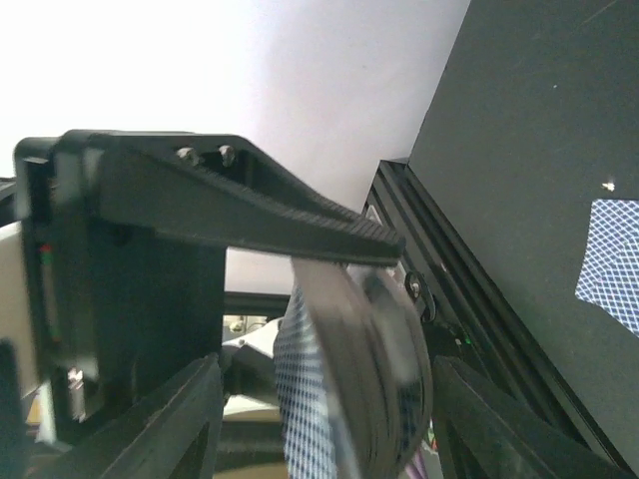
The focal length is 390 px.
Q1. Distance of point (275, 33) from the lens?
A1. Its depth is about 44.5 centimetres.

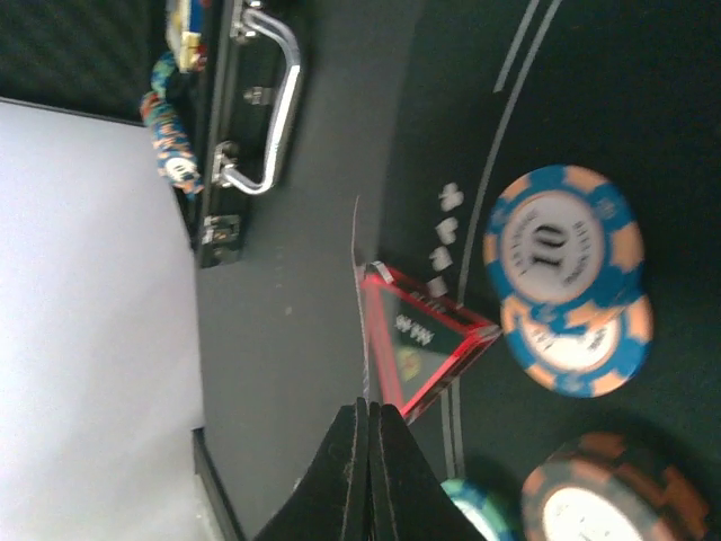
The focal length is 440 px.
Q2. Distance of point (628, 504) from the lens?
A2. Its depth is about 9.6 centimetres.

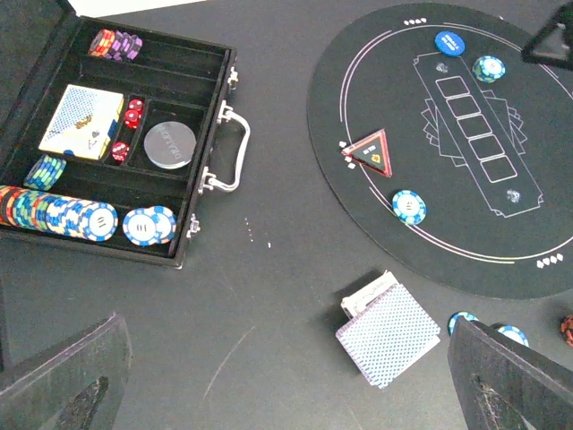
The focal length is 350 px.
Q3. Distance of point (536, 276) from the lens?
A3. Its depth is about 43.0 centimetres.

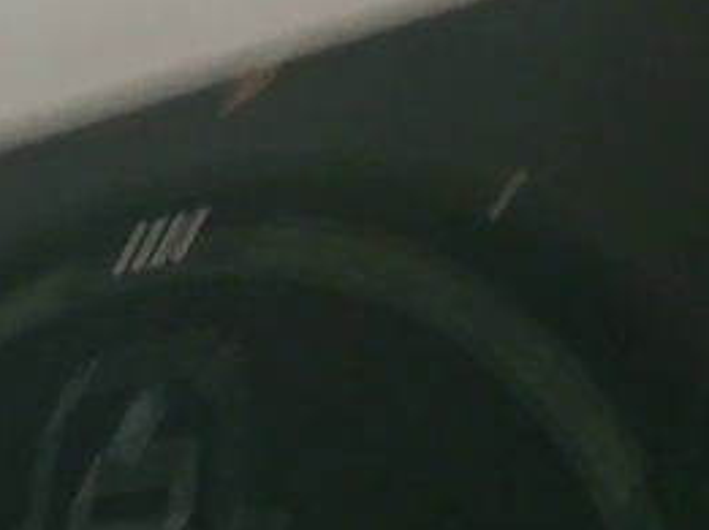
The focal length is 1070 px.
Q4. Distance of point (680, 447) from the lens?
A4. Its depth is about 38.0 centimetres.

